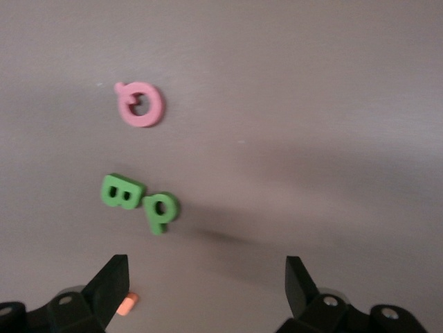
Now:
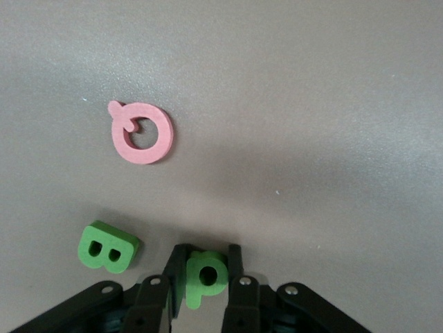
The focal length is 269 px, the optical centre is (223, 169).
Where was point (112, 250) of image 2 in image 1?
[125, 192]
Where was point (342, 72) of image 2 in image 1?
[281, 48]
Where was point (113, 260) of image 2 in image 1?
[126, 199]
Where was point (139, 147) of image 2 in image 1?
[138, 114]
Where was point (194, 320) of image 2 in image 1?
[188, 244]
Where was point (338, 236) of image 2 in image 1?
[289, 172]
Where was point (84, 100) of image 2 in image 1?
[99, 84]
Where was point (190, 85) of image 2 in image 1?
[172, 67]
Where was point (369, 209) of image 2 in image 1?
[311, 150]
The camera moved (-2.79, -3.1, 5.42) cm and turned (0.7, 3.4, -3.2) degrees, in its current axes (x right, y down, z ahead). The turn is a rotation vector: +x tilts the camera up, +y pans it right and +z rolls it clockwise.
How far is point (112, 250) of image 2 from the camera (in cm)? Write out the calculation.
Same point in image 1: (125, 192)
Lens distortion: small
Without the rotation = (125, 192) rotated by (-0.7, -3.4, 3.2) degrees = (105, 190)
Shift in y = 190 - 250 = -60 px
Pixels from centre = 190 - 169 = 21 px
Depth = (focal length · move down - pixels from centre · move ahead) / shift = (269 · (-3.1) - 21 · 5.42) / (-60) = (-833.9 - 113.82) / (-60) = -947.72 / (-60) = 15.8 cm
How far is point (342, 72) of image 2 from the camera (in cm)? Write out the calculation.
Same point in image 1: (281, 48)
Lens distortion: small
Without the rotation = (281, 48) rotated by (-0.7, -3.4, 3.2) degrees = (271, 56)
Shift in x = 271 - 342 = -71 px
Pixels from centre = 271 - 223 = 48 px
Depth = (focal length · move right - pixels from centre · move ahead) / shift = (269 · (-2.79) - 48 · 5.42) / (-71) = (-750.51 - 260.16) / (-71) = -1010.67 / (-71) = 14.2 cm
